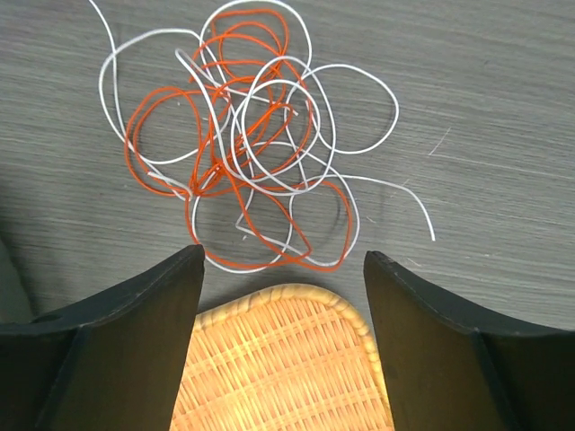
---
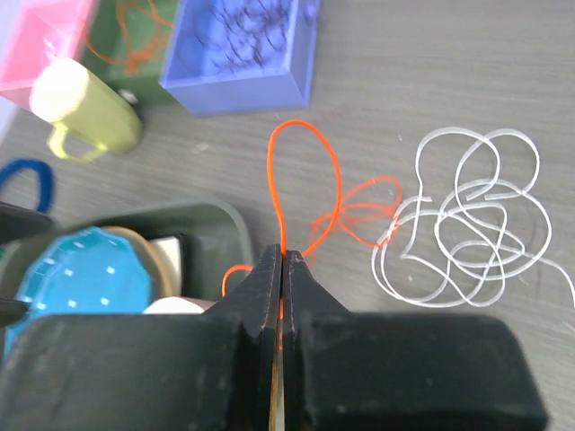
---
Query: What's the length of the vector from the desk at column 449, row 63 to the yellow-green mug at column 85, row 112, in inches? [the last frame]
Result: I'd say 16.9 in.
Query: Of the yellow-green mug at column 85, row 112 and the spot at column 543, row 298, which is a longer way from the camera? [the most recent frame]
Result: Farther: the yellow-green mug at column 85, row 112
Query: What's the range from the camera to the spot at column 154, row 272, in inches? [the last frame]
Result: Its depth is about 14.0 in.
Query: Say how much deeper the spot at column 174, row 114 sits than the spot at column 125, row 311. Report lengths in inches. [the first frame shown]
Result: Around 6.8 in deeper.
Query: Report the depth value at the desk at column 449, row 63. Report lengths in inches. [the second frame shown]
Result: Close to 15.3 in.
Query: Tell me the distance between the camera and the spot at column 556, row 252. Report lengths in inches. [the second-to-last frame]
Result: It's roughly 11.0 in from the lens.
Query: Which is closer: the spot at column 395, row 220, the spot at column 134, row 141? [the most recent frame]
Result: I'd say the spot at column 395, row 220.
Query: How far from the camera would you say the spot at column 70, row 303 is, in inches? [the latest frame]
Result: 15.2 in.
